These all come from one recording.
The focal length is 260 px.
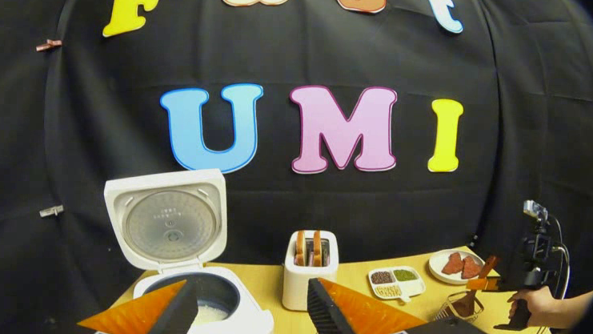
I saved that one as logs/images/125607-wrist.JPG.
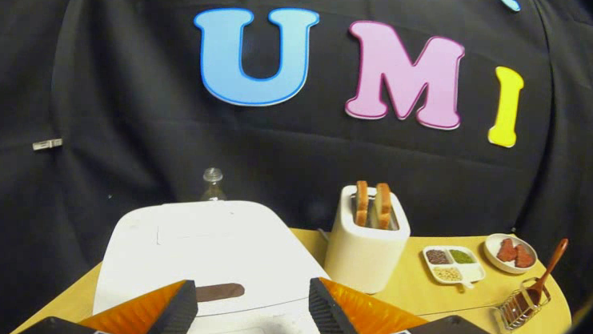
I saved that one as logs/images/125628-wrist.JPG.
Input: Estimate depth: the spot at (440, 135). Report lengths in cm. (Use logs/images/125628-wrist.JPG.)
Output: 62.8 centimetres
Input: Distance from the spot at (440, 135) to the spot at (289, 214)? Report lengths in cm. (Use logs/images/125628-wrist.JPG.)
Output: 49.7 centimetres
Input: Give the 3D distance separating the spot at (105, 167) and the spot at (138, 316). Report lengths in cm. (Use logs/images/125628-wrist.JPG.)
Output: 75.7 centimetres
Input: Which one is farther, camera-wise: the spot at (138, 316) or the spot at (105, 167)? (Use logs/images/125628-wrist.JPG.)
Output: the spot at (105, 167)
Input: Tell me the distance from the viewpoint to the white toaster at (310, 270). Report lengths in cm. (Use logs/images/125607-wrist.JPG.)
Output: 53.1 centimetres
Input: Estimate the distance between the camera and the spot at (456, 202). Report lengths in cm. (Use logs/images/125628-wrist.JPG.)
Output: 68.7 centimetres
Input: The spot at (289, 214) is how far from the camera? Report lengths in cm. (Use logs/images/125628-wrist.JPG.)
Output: 71.2 centimetres
